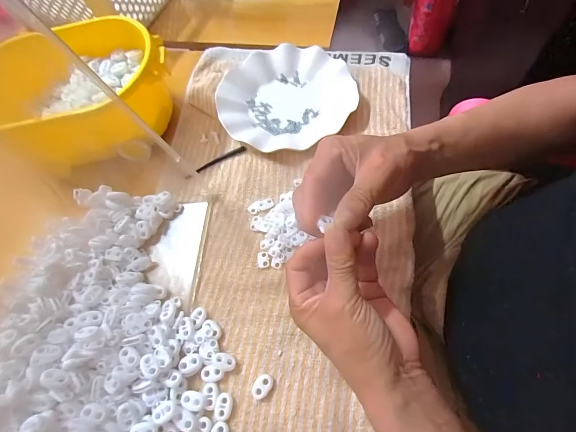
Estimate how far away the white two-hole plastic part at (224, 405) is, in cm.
28.9
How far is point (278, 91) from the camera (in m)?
0.43
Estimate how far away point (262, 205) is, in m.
0.38
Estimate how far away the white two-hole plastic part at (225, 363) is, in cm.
30.2
